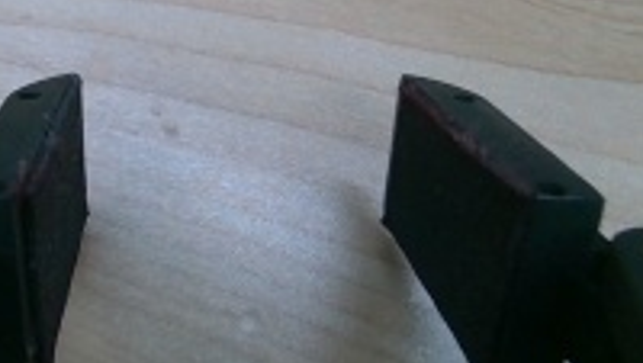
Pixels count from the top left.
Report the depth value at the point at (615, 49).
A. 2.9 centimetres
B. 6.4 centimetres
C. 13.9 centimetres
C. 13.9 centimetres
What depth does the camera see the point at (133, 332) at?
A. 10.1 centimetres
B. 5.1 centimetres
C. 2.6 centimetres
A. 10.1 centimetres
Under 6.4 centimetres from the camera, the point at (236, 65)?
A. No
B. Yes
A. No
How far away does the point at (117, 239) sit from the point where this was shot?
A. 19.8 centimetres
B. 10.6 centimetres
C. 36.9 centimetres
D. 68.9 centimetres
B. 10.6 centimetres
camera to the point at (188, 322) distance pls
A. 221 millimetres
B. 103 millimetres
B. 103 millimetres
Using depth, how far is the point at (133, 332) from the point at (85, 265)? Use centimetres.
1.3 centimetres
